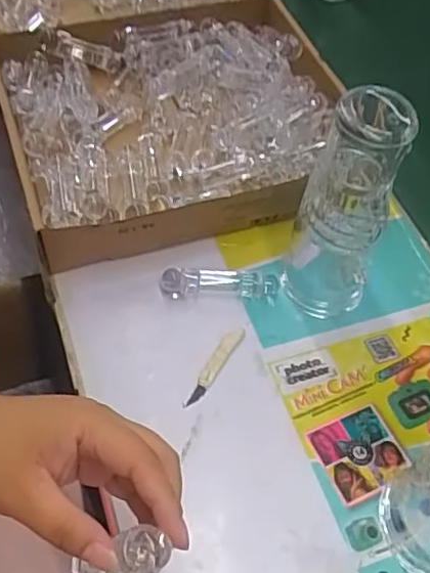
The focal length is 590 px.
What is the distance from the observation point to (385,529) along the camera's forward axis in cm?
39.4

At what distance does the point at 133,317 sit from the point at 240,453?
14.4cm

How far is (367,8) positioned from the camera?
0.847m

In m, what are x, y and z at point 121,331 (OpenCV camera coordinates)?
(-0.076, 0.037, 0.477)

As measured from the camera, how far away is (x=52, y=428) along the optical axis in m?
0.277

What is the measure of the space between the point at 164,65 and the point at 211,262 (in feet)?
0.829

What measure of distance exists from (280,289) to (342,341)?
69mm

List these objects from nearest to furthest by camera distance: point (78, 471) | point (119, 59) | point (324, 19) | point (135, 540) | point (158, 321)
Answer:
point (135, 540), point (78, 471), point (158, 321), point (119, 59), point (324, 19)

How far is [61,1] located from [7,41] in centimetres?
14.1

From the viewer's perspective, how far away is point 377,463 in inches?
16.66

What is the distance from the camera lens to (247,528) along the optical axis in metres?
0.389

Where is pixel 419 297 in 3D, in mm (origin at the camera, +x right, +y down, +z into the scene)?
(177, 10, 512)

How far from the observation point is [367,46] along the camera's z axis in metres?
0.972

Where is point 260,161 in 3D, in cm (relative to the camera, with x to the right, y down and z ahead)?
(4.2, -11.4, 55.0)

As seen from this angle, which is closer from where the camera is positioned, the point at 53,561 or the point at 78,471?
the point at 78,471

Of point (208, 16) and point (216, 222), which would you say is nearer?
point (216, 222)

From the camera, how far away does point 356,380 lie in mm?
459

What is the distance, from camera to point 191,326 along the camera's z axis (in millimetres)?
477

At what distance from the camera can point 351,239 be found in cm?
41.8

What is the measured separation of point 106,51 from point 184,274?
0.958 feet

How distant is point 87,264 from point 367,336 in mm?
241

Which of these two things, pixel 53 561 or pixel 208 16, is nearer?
pixel 53 561

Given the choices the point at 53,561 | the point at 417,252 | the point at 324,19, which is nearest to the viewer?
the point at 53,561
